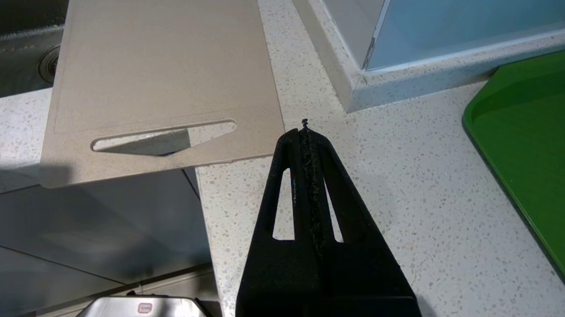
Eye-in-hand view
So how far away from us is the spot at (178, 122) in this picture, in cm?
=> 36.0
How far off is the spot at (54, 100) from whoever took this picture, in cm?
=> 38.0
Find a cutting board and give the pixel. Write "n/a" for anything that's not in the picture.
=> (162, 68)
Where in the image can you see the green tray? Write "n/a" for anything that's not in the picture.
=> (542, 146)
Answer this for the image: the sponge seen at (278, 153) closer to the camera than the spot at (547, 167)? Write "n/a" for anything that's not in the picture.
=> n/a
